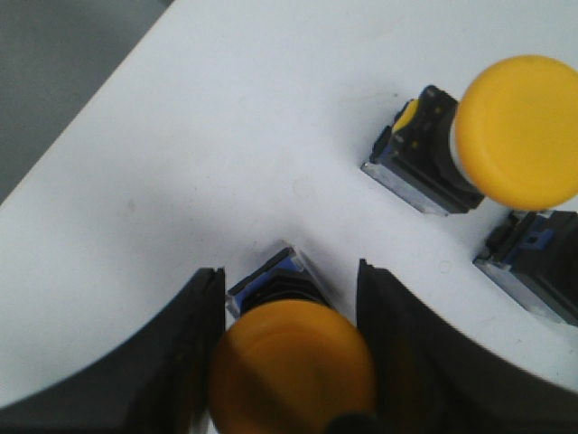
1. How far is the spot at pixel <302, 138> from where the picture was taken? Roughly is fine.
18 centimetres
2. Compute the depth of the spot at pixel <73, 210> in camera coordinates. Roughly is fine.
16 centimetres
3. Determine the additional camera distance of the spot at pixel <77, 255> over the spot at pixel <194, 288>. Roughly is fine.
5 centimetres
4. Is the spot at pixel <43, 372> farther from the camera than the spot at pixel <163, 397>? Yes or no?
yes
